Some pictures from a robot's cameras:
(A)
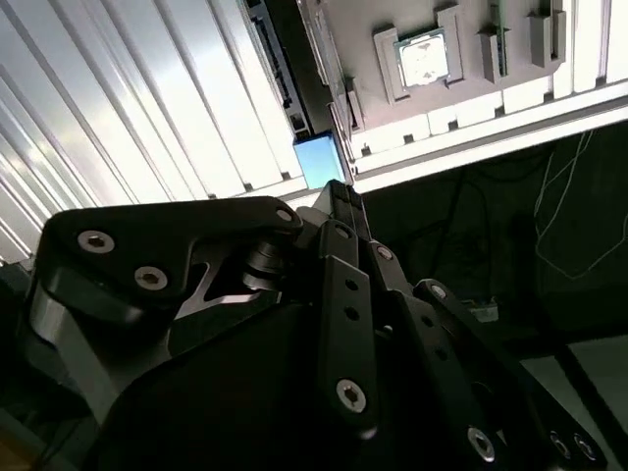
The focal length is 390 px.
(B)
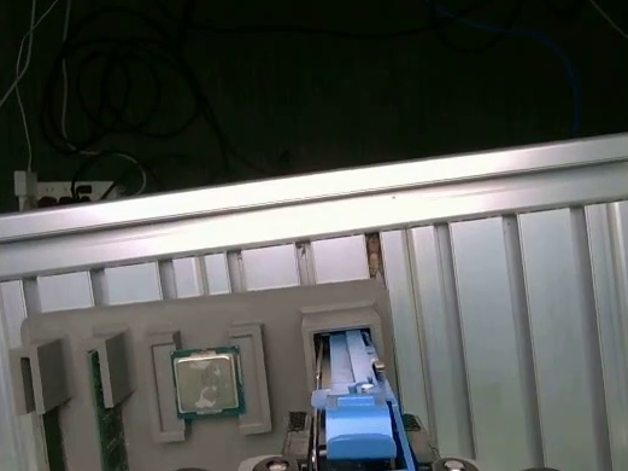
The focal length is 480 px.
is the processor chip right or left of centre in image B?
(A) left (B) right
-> A
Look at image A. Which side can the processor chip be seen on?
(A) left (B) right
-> B
